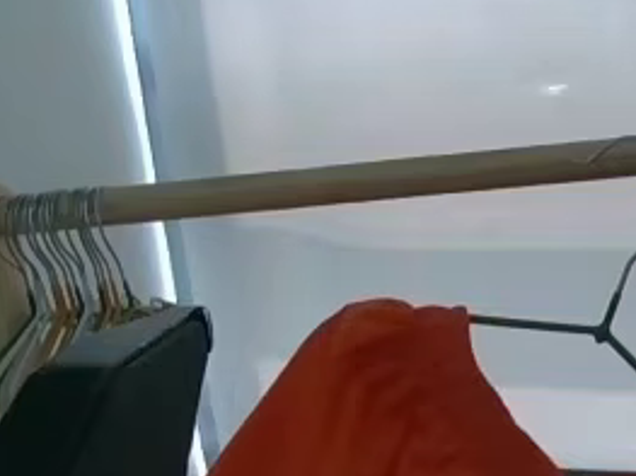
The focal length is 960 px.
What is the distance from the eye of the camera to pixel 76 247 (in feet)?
2.340

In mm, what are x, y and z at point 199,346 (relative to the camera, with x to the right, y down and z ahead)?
(-13, 12, 108)

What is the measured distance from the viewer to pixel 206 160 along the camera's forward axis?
124.7cm

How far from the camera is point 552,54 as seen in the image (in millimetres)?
1026

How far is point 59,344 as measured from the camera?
720 millimetres

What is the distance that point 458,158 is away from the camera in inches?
26.99

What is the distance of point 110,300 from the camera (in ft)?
2.371

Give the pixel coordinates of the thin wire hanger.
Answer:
(622, 283)

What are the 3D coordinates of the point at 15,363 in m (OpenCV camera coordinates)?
(-0.213, 0.090, 0.701)

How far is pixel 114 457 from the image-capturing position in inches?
3.11

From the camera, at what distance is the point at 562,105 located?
103.6cm

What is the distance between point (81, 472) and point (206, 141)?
1.181 metres

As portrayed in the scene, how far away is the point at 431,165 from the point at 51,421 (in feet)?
2.032
